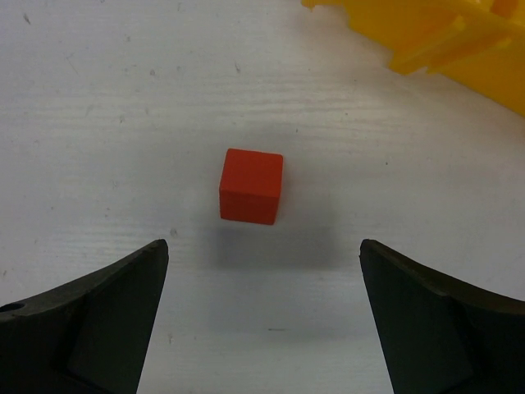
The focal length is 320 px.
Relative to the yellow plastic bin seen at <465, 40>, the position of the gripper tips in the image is lower.
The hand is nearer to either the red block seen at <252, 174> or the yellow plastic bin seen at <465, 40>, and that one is the red block.
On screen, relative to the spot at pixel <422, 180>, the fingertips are lower.
